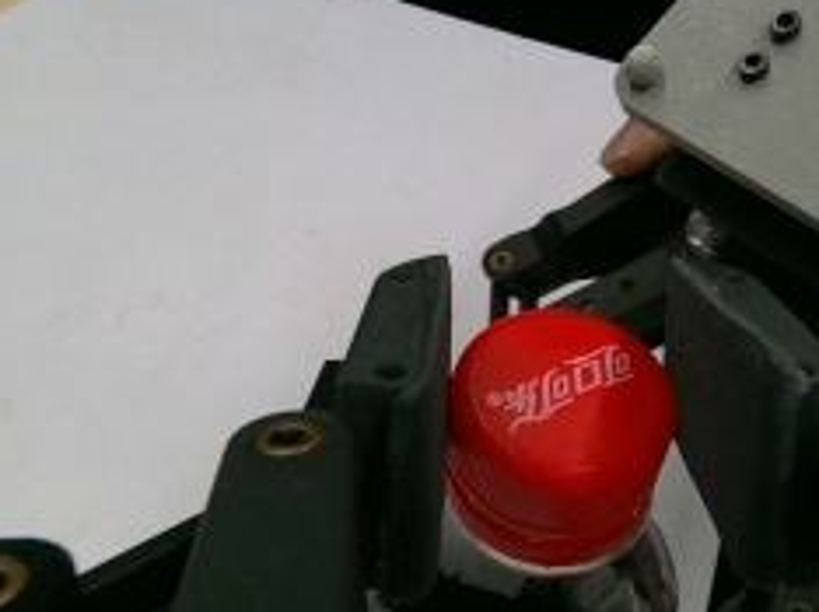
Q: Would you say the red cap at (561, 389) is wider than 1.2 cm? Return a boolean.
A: True
